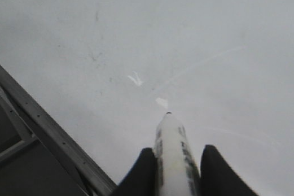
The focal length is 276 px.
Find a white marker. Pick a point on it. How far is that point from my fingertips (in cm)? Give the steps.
Where the fingertips would meet: at (181, 166), depth ~ 11.7 cm
White marker: at (174, 176), depth ~ 9.1 cm
Ahead = object depth - fingertip depth = 9.1 - 11.7 = -2.6 cm
Right of the fingertips ~ -0.2 cm
Down from the fingertips ~ -0.4 cm
Total distance = sqrt(ahead**2 + right**2 + down**2) = sqrt((-2.6)**2 + (-0.2)**2 + (-0.4)**2) = 2.6 cm
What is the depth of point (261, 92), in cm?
24.9
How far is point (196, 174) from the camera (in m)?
0.094
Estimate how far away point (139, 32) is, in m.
0.322
